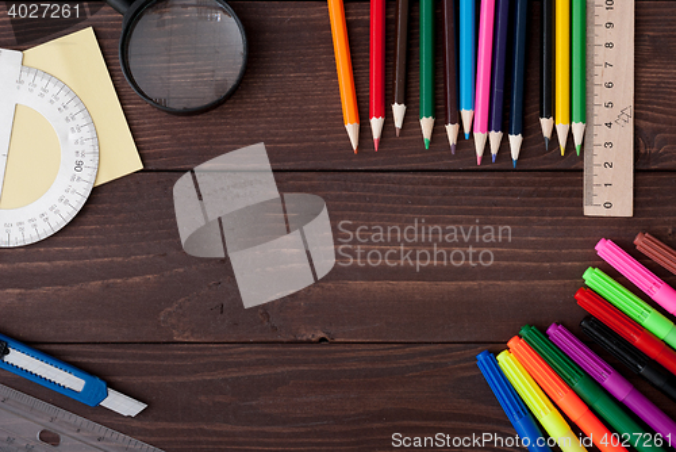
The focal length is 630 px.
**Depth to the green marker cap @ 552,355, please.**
31.1 cm

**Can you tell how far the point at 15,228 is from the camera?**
32.0 cm

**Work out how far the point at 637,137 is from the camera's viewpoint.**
32.3 cm

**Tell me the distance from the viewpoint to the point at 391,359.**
32.3 cm

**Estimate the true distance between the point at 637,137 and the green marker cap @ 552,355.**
12.1 cm

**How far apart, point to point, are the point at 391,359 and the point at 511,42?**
17.4 cm

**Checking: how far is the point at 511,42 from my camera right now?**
32.2 cm

